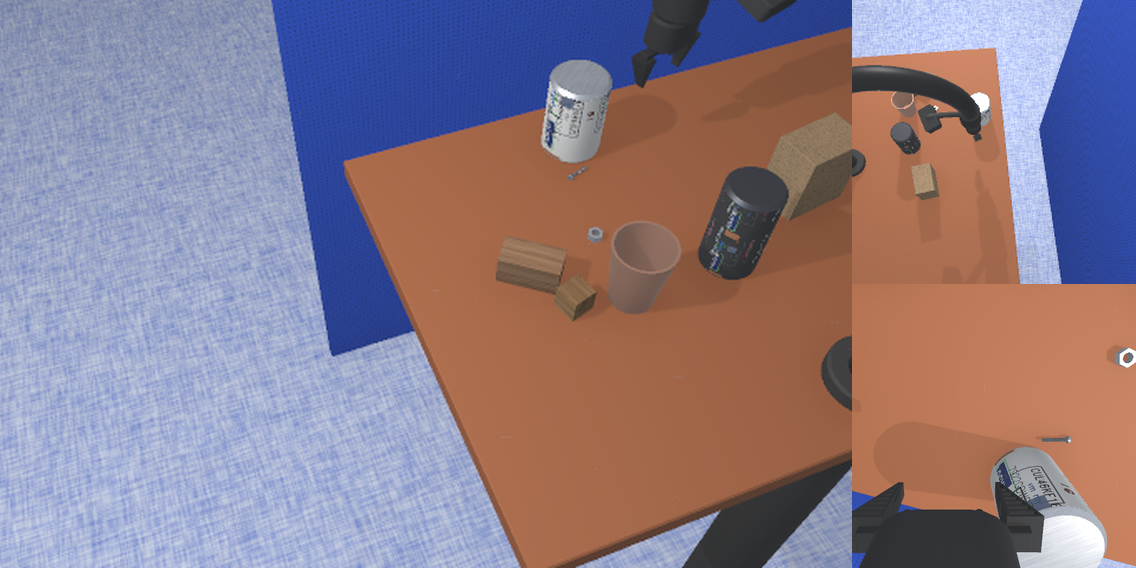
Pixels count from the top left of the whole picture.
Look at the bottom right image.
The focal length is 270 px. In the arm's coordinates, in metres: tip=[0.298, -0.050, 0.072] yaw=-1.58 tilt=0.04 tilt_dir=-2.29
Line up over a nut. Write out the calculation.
Nut: at (1129, 358)
Spot straight below the gripper: (951, 432)
Gap right in the picture ~ 0.174 m
Gap up in the picture ~ 0.077 m
Picture right, in the arm's axes = (cos(yaw), sin(yaw)) = (cos(-1.58), sin(-1.58)) = (-0.009, -1.000)
Picture up, in the arm's axes = (-sin(yaw), cos(yaw)) = (1.000, -0.009)
Move = gap right * picture right + gap up * picture up = 0.174 * (-0.009, -1.000) + 0.077 * (1.000, -0.009) = (0.075, -0.175) m
Target = tip + move = (0.298, -0.050) + (0.075, -0.175) = (0.373, -0.225) m
Distance to move = sqrt(0.075**2 + (-0.175)**2) = 0.190 m
Already lined up (within 0.02 m)? 0.190 >= 0.02, so no
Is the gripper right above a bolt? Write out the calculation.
Bolt: at (1065, 439)
Spot straight below the gripper: (951, 432)
Gap right in the picture ~ 0.120 m
Gap up in the picture ~ -0.006 m
Picture right, in the arm's axes = (cos(yaw), sin(yaw)) = (cos(-1.58), sin(-1.58)) = (-0.009, -1.000)
Picture up, in the arm's axes = (-sin(yaw), cos(yaw)) = (1.000, -0.009)
Move = gap right * picture right + gap up * picture up = 0.120 * (-0.009, -1.000) + (-0.006) * (1.000, -0.009) = (-0.007, -0.120) m
Target = tip + move = (0.298, -0.050) + (-0.007, -0.120) = (0.291, -0.170) m
Distance to move = sqrt((-0.007)**2 + (-0.120)**2) = 0.120 m
Lined up (within 0.02 m)? 0.120 >= 0.02, so no
